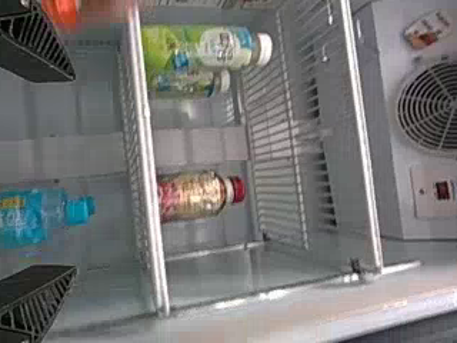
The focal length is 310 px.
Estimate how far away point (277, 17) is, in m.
0.573
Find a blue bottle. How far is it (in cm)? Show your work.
Pixel: (10, 219)
Endpoints: (7, 191), (14, 247)
Apparent size = sqrt((14 - 7)**2 + (247 - 191)**2) = 56 px
Real size ~ 6.2 cm
Depth = focal length * real size / apparent size = 310 * 6.2 / 56 = 34.3 cm
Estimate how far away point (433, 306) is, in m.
0.343
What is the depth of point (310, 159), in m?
0.763
